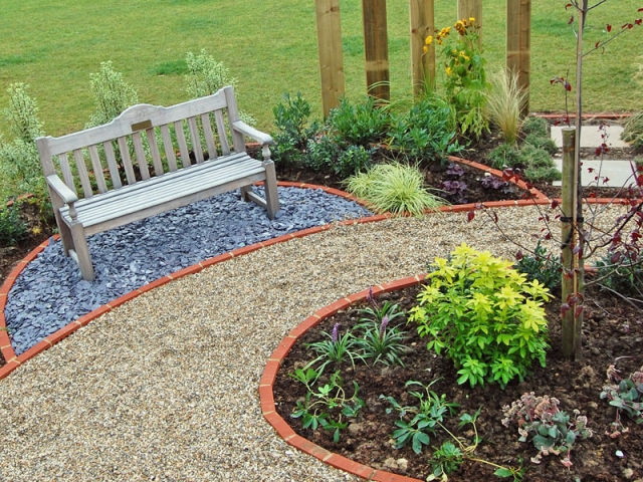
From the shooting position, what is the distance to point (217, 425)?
13.3 ft

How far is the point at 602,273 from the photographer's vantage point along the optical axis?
4.74m

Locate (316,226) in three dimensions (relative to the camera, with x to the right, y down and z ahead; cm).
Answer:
(-4, -11, 605)

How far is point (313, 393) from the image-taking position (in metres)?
4.14

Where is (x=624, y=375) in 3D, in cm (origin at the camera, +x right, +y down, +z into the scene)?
(157, 69, 403)

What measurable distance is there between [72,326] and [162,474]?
165 centimetres

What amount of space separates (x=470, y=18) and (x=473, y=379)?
408 centimetres

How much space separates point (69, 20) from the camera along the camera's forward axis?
14.4 m

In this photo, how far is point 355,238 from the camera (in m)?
5.82

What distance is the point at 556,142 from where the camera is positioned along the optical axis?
709cm

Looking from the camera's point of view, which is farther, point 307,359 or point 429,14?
point 429,14

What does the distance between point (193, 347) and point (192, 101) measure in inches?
87.5

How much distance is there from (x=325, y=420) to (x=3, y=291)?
285 centimetres

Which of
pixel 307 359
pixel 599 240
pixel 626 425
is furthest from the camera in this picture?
pixel 599 240

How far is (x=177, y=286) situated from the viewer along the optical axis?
213 inches

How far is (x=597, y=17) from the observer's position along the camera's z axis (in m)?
11.1

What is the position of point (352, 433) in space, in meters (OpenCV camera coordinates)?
(0.15, 0.96, 3.88)

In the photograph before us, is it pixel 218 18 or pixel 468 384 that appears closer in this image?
pixel 468 384

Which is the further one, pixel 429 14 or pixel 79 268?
pixel 429 14

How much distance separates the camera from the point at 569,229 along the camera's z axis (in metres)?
3.83

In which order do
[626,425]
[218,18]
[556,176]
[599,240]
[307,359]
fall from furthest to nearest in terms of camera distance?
[218,18] → [556,176] → [599,240] → [307,359] → [626,425]

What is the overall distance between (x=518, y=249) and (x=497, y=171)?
1.31 metres

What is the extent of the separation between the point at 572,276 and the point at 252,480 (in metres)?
1.80
